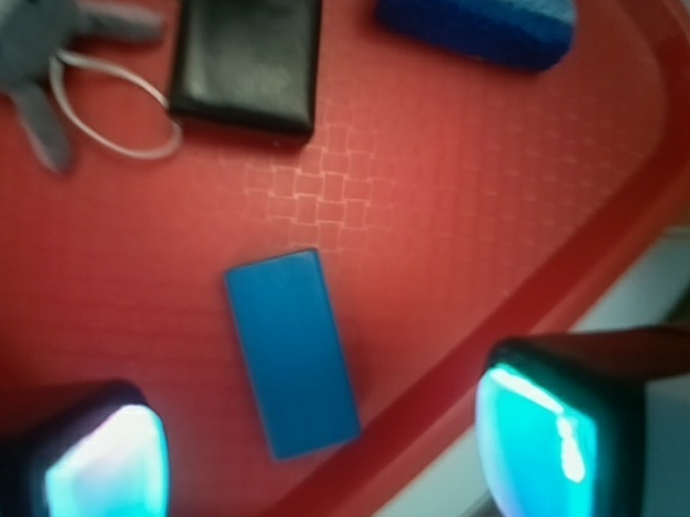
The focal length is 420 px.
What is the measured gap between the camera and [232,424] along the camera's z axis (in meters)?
0.138

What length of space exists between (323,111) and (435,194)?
0.161 feet

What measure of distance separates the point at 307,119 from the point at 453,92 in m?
0.064

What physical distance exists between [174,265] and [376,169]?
0.249 feet

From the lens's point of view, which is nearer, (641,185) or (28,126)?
(28,126)

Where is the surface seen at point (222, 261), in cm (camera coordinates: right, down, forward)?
(-4.1, 0.1, 13.7)

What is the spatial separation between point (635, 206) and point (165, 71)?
17.6 centimetres

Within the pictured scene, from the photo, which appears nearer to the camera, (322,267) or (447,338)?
(322,267)

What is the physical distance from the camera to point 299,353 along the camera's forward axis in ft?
0.422

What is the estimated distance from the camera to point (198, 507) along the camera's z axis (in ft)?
0.447

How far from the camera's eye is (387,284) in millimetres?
148

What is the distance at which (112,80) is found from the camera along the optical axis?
12.8 centimetres

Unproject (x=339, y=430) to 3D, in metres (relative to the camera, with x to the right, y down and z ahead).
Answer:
(-0.001, 0.055, 0.132)

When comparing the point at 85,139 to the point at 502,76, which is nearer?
the point at 85,139

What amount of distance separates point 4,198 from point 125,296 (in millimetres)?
51

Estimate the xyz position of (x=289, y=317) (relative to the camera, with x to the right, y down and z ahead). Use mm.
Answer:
(-17, 18, 128)

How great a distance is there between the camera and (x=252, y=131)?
11.9 cm

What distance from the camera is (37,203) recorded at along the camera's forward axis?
0.410ft

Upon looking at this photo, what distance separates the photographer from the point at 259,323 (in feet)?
0.414

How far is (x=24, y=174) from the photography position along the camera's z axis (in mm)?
124

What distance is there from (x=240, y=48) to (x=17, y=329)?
4.49 inches
